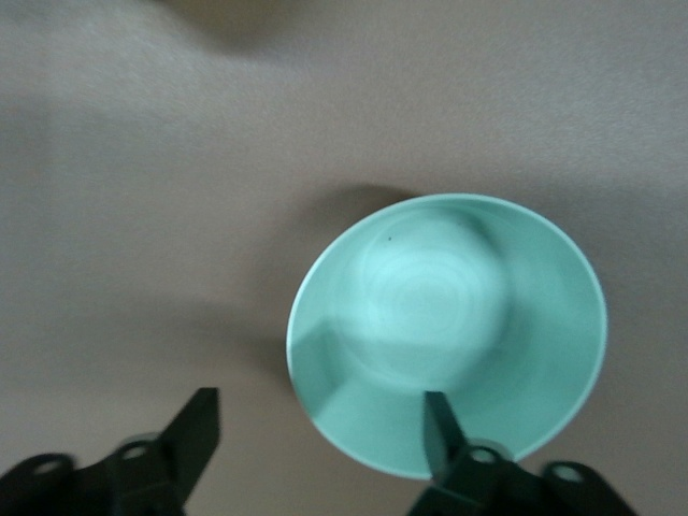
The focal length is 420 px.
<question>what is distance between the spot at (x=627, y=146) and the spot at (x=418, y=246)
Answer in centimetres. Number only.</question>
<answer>9.9</answer>
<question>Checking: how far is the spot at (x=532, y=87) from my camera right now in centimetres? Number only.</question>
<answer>17.1</answer>
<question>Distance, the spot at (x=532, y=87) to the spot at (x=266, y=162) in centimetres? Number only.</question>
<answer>11.6</answer>
